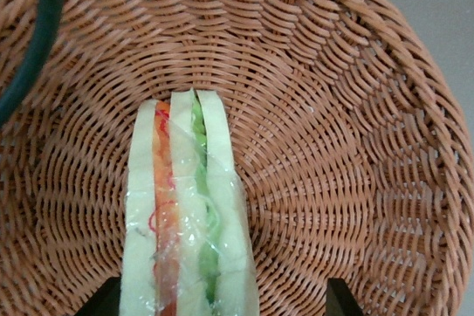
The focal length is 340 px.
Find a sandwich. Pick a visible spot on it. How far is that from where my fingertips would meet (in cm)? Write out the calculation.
Where the fingertips would meet: at (229, 283), depth ≈ 16.3 cm
Sandwich: at (187, 249), depth ≈ 13.3 cm
Ahead = object depth − fingertip depth = 13.3 − 16.3 = -3.0 cm
Right of the fingertips ≈ -1.4 cm
Down from the fingertips ≈ -2.3 cm
Total distance = √(ahead² + right² + down²) = √((-3.0)² + (-1.4)² + (-2.3)²) = 4.0 cm
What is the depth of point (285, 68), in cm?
20.5
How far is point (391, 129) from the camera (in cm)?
19.0
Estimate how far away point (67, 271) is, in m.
0.216
